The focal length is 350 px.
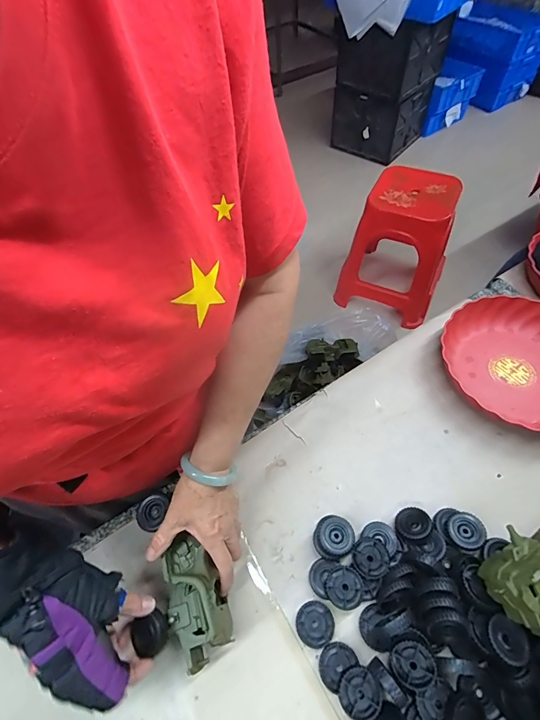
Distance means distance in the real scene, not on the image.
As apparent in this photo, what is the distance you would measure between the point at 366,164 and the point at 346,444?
252.0 cm

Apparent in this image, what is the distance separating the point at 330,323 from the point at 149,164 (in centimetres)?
124.2

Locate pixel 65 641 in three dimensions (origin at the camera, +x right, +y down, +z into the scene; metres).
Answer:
(-0.176, 0.243, 0.304)

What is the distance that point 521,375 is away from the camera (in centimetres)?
58.4

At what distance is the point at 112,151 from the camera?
0.524 ft

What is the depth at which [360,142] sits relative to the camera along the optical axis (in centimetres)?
243.5

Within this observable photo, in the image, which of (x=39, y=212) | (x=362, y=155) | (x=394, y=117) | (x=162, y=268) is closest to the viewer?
(x=39, y=212)

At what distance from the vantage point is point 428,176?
140.1 cm

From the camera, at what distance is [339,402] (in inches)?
22.67

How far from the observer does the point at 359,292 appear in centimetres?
155.5

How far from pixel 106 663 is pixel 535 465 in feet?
1.891

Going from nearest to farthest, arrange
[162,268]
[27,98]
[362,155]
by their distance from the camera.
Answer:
[27,98], [162,268], [362,155]

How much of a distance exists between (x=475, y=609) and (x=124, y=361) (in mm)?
466

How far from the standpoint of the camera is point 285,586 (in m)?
0.444

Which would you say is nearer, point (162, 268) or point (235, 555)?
point (162, 268)

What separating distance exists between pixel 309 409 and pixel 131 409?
380 mm

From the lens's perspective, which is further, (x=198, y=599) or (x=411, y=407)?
(x=411, y=407)

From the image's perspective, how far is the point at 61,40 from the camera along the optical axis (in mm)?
135

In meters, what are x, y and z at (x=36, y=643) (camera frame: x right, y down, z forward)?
(-0.198, 0.240, 0.300)

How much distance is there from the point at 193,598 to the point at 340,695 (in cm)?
18.3

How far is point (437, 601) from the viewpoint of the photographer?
37.9 centimetres

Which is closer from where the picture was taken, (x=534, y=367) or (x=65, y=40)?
(x=65, y=40)

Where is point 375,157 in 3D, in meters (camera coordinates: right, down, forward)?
(0.717, -1.372, 2.397)
